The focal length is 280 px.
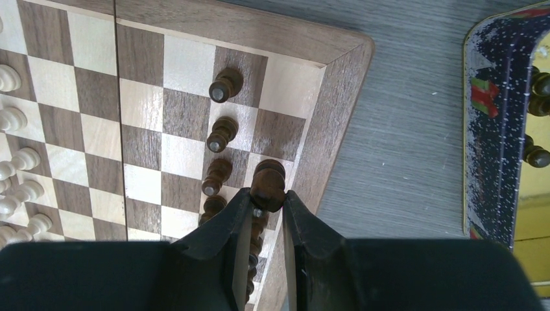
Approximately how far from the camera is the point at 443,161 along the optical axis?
200 mm

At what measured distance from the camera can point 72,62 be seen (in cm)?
17.0

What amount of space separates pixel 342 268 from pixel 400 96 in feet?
0.581

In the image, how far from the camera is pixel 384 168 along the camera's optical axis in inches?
8.19

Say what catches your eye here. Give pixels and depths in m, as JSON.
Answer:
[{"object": "board", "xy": [194, 26], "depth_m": 0.153}]

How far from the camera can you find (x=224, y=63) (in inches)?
6.32

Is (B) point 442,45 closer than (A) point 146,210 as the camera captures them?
Yes

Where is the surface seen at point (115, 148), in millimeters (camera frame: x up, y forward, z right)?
(8, 195, -109)

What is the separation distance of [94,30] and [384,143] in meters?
0.197

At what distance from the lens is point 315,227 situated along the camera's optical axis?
0.293 feet

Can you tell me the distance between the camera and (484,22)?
154 mm

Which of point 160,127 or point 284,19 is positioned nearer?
point 284,19

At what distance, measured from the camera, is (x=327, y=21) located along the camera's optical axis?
0.168 metres

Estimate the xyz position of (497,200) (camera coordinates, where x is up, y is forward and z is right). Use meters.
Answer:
(-0.024, 0.159, 0.130)

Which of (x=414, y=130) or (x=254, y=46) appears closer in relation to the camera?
(x=254, y=46)

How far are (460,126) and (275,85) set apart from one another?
129 mm

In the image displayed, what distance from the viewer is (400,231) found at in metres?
0.233

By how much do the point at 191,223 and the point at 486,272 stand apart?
8.30 inches
